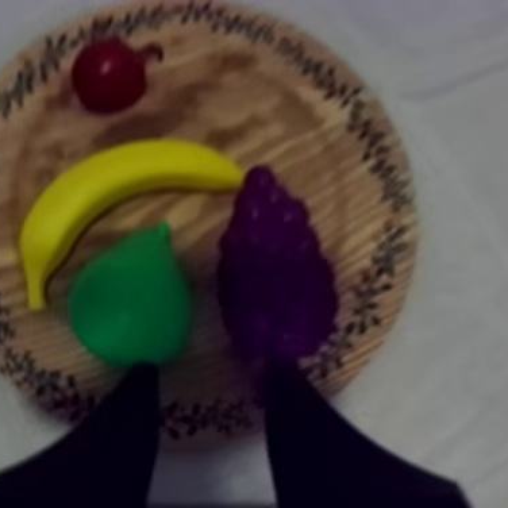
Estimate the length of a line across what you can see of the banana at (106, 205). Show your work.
Real size: about 12.2 cm
Edges: (21, 259), (204, 146)
Size in pixels = sqrt((204 - 21)^2 + (259 - 146)^2) = 215 px
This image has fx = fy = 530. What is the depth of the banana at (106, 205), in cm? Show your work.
Distance = focal length * real size / size in pixels = 530 * 12.2 / 215 = 30.1 cm
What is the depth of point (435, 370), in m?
0.32
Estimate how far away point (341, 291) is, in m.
0.31
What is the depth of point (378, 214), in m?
0.33
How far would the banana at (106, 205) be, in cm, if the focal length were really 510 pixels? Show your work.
Distance = focal length * real size / size in pixels = 510 * 12.2 / 215 = 28.9 cm
